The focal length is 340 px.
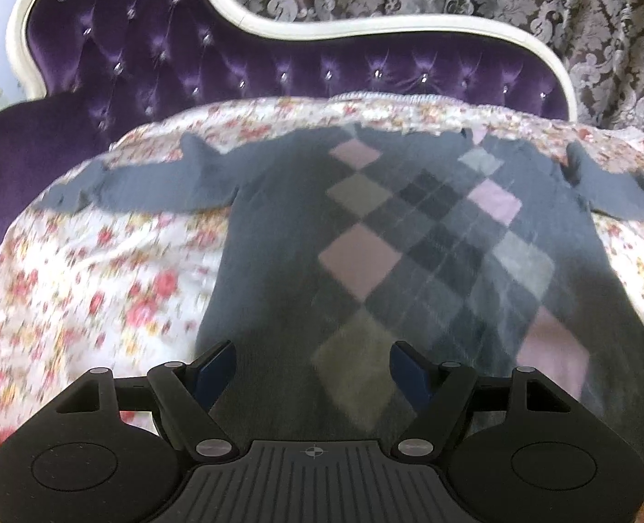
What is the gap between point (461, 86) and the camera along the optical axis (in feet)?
1.90

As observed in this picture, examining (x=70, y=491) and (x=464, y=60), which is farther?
(x=464, y=60)

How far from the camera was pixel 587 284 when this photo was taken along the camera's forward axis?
220 mm

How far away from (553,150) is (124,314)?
23.55 inches

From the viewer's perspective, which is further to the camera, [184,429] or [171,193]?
[171,193]

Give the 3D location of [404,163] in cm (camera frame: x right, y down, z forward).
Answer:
(9.4, -11.2, 37.2)

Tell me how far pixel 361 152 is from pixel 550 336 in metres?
0.29

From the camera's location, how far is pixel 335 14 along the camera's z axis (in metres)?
0.58

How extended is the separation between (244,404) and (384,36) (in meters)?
0.67

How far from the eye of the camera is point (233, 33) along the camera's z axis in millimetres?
563

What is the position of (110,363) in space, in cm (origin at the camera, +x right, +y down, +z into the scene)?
(-14.4, 6.9, 19.3)

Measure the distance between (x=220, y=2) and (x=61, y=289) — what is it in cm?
61.9

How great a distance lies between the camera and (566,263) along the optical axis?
9.46 inches

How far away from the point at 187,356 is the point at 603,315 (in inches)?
11.99

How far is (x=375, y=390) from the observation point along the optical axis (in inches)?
6.76

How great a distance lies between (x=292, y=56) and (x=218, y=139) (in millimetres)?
276

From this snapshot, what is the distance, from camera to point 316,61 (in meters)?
0.59

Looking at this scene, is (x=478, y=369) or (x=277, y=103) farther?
(x=277, y=103)

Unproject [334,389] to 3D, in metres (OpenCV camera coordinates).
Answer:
(0.007, 0.069, 0.174)

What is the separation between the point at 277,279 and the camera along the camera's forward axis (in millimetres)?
241

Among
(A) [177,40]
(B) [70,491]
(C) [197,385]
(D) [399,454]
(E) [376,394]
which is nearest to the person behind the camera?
(B) [70,491]

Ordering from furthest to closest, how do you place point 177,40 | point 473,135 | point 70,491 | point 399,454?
point 177,40 > point 473,135 > point 399,454 > point 70,491

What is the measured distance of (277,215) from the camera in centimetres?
30.0
